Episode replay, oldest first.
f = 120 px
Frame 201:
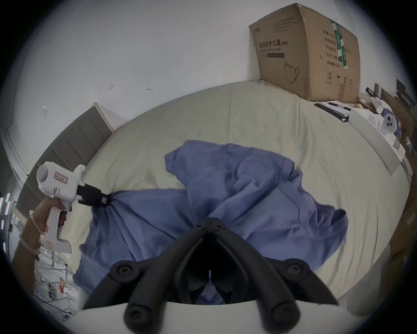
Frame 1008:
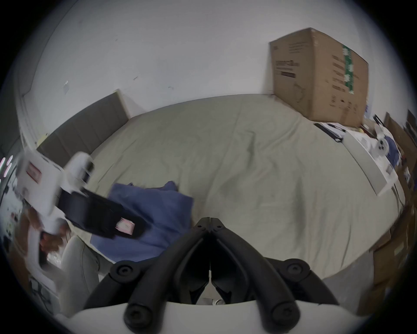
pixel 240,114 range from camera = 56.2cm
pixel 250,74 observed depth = 81.5cm
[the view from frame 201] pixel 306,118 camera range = 30.1cm
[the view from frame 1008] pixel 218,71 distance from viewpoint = 83.3cm
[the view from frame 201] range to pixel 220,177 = 20.6cm
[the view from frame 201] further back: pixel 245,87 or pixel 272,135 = pixel 245,87
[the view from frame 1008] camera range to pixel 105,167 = 44.9cm
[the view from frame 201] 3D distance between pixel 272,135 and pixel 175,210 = 28.7cm
